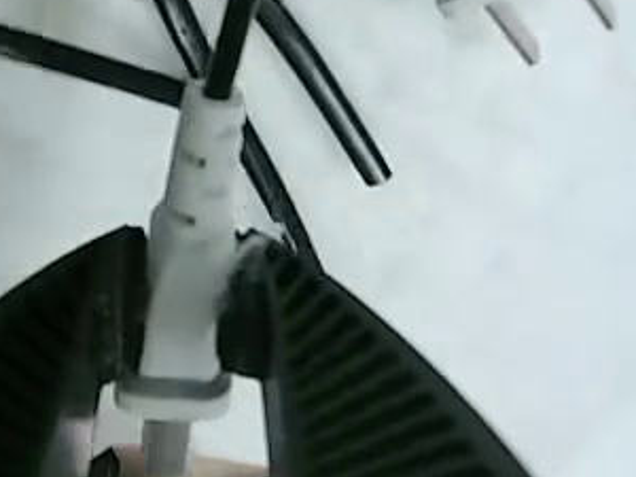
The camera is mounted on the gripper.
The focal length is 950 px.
Q: Judging from the image, how far is the white two-prong plug @ (183, 319) from the spot at pixel (134, 295), in metres? Just the number.
A: 0.007
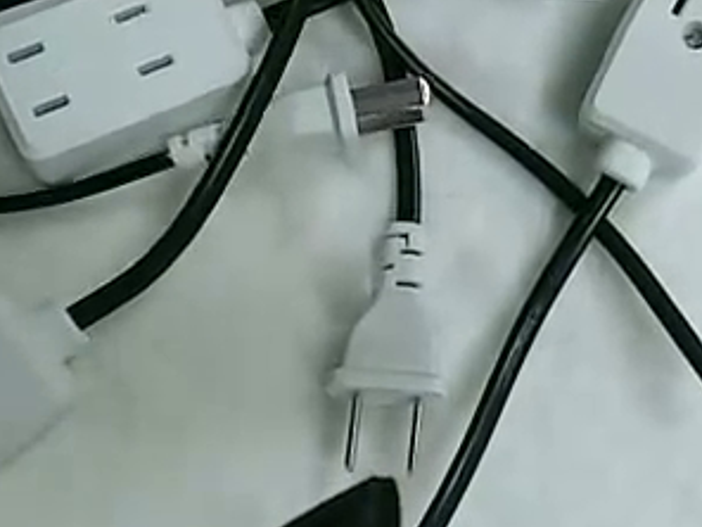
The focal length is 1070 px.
Q: Judging from the image, how far is the spot at pixel (157, 407) from the loose plug @ (394, 343), in metres? Just the number.
A: 0.051
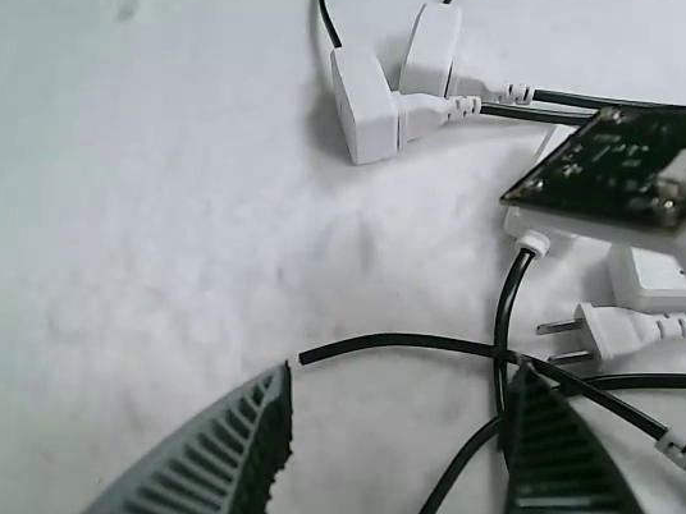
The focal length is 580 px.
Q: Judging from the image, how far is the dark circuit board @ (620, 168) from the spot at pixel (88, 373), in metres? Just the number.
A: 0.198
